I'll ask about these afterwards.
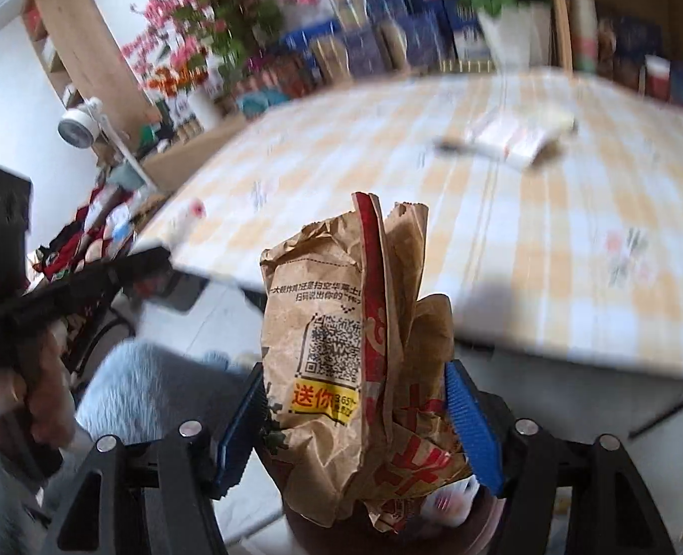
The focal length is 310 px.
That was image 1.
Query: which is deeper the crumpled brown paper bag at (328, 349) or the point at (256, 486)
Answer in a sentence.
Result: As for the crumpled brown paper bag at (328, 349) and the point at (256, 486), the farther away is the point at (256, 486).
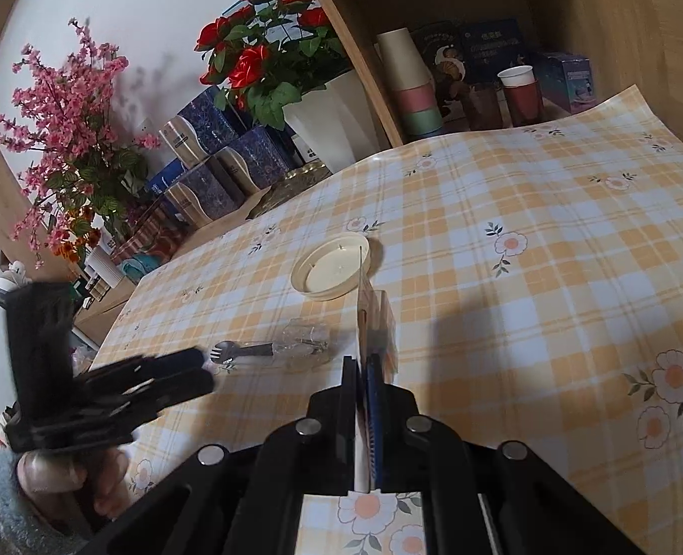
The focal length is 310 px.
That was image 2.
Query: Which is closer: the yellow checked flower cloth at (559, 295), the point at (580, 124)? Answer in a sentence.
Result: In the depth comparison of the yellow checked flower cloth at (559, 295) and the point at (580, 124), the closer one is the yellow checked flower cloth at (559, 295).
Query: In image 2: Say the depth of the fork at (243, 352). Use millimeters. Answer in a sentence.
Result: The estimated depth of the fork at (243, 352) from the camera is 304 millimeters.
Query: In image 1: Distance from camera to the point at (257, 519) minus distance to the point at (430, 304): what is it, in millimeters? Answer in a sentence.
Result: Depth-wise, the point at (257, 519) exceeds the point at (430, 304) by 431 millimeters.
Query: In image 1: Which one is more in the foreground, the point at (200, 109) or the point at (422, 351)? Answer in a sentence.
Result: Of the point at (200, 109) and the point at (422, 351), the shallower in depth is the point at (422, 351).
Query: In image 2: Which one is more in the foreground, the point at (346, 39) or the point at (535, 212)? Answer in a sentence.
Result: Comparing the point at (346, 39) and the point at (535, 212), the smaller distance from the camera belongs to the point at (535, 212).
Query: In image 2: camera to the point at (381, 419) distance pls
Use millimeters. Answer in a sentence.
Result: Seen from the camera, the point at (381, 419) lies at a depth of 72 millimeters.
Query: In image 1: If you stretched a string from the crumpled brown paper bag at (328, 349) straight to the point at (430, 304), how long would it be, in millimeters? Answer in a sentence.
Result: The 3D distance between the crumpled brown paper bag at (328, 349) and the point at (430, 304) comes to 56 millimeters.
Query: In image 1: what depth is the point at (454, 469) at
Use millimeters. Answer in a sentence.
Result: Measured from the camera, the point at (454, 469) is 103 millimeters away.
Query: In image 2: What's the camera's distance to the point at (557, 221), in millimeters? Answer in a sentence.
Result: The distance between the lens and the point at (557, 221) is 231 millimeters.
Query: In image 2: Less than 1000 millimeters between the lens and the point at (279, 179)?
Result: Yep.
